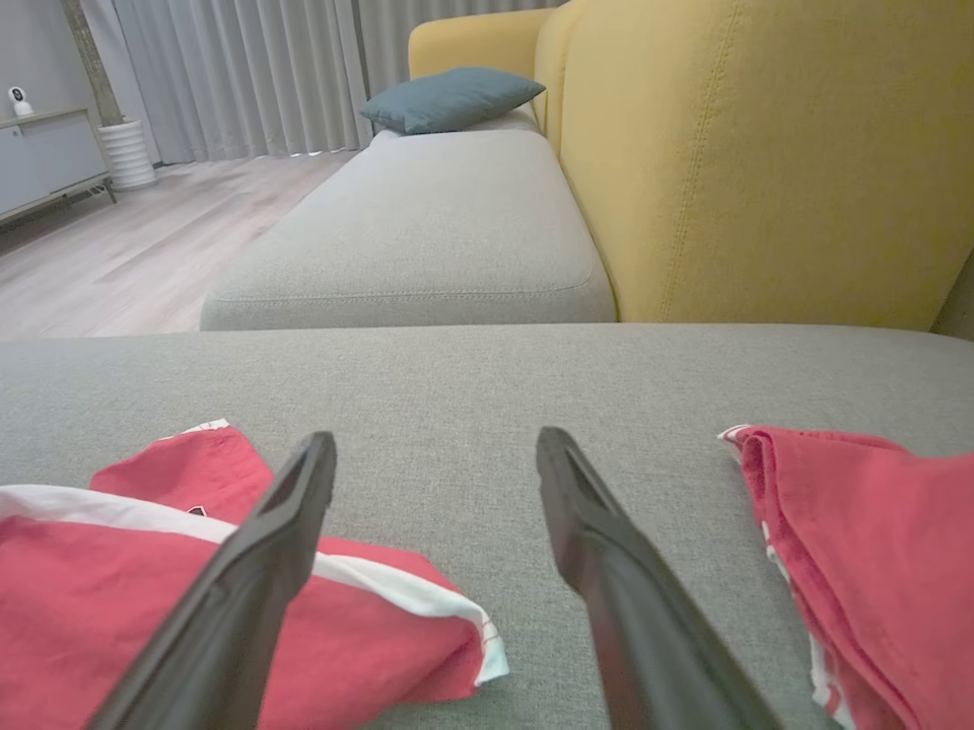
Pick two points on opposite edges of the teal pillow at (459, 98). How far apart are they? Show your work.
Real size: about 52.2 cm
Edge pixels: (372, 121), (531, 80)
Size in the image = sqrt((531 - 372)^2 + (121 - 80)^2) = 164 px
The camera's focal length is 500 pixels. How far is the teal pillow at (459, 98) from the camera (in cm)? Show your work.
Distance = focal length * real size / size in the image = 500 * 52.2 / 164 = 159.1 cm
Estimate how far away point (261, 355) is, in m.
0.43
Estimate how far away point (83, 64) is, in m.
2.81
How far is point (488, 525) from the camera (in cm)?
25.2
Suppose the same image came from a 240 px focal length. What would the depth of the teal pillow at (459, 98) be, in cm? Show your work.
Distance = focal length * real size / size in the image = 240 * 52.2 / 164 = 76.4 cm
